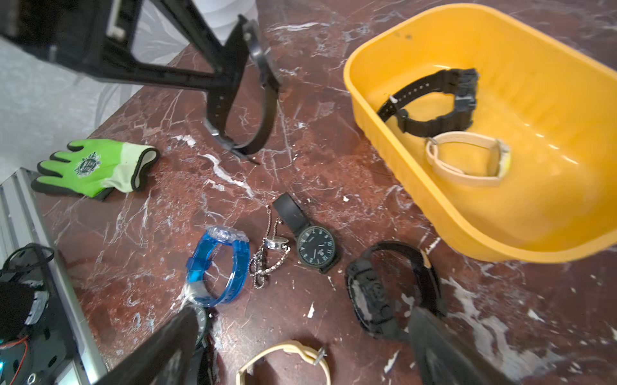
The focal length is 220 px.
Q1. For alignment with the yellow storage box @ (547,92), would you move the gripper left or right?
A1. right

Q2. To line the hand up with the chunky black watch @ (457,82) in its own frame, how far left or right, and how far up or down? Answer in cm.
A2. right: 15.1 cm / up: 8.4 cm

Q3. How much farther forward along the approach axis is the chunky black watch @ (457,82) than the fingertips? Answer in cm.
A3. 17.4 cm

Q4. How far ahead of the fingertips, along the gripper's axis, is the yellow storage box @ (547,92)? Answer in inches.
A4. 6.3 in

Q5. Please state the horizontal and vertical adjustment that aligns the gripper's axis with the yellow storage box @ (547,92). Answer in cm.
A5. right: 22.7 cm / up: 7.6 cm

